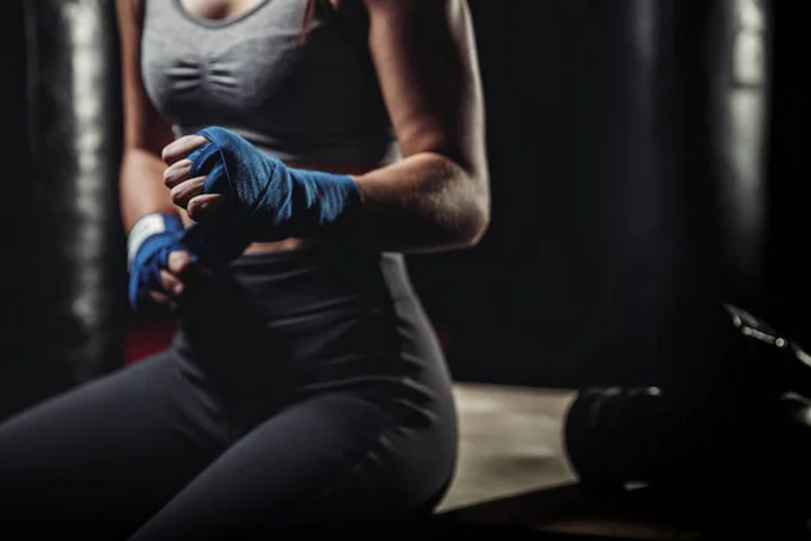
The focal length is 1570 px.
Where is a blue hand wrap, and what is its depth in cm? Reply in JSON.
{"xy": [271, 190], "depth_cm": 158.1}
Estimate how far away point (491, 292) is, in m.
2.301
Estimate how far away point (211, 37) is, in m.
1.701
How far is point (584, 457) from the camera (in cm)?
188.0
